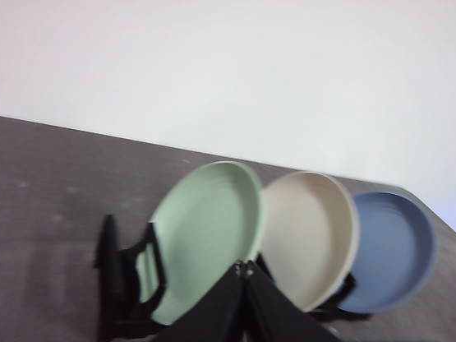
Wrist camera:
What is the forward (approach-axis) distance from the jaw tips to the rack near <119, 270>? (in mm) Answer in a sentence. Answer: The approach depth from the fingertips to the rack near <119, 270> is about 216 mm.
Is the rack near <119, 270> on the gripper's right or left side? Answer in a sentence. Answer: With respect to the fingers, the rack near <119, 270> is located on the left.
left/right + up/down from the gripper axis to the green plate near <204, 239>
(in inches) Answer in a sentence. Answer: Aligning the claw with the green plate near <204, 239> in the gripper's frame takes 1.9 in left and 5.3 in down.
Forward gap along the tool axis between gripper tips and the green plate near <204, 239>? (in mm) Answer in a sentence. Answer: To be level with the green plate near <204, 239>, the gripper must still advance 292 mm.
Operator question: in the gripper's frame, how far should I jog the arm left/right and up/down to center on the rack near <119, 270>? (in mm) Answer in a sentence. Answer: In the end effector's frame, pointing the fingers straight at the rack near <119, 270> calls for a shift of 126 mm left and 131 mm down.
